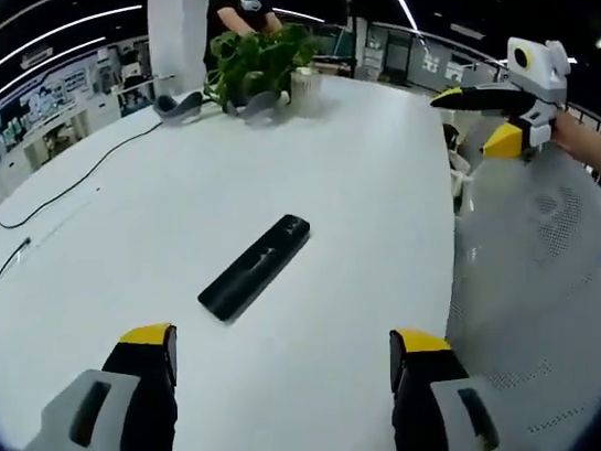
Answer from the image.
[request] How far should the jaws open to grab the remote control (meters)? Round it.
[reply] approx. 0.04 metres
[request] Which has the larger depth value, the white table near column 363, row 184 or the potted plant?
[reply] the potted plant
